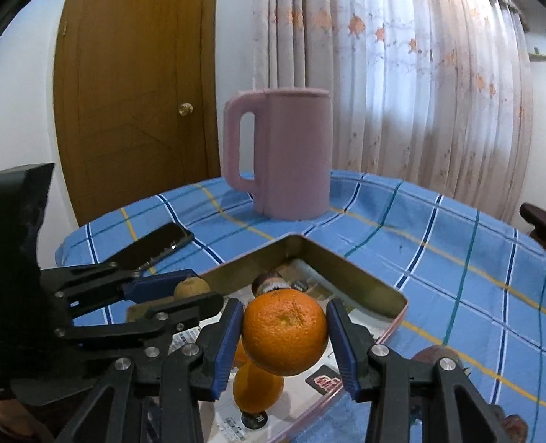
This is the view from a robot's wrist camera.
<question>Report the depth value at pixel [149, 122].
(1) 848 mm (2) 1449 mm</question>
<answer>1</answer>
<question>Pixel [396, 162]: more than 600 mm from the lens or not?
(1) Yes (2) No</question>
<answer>1</answer>
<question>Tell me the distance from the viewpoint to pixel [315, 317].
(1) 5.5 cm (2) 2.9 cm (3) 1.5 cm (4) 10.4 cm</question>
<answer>4</answer>
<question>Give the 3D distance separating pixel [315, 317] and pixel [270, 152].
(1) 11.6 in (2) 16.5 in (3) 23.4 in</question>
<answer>1</answer>
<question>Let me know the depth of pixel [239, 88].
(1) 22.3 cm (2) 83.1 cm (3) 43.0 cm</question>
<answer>2</answer>
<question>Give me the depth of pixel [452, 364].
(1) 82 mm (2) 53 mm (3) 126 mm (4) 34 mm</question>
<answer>2</answer>
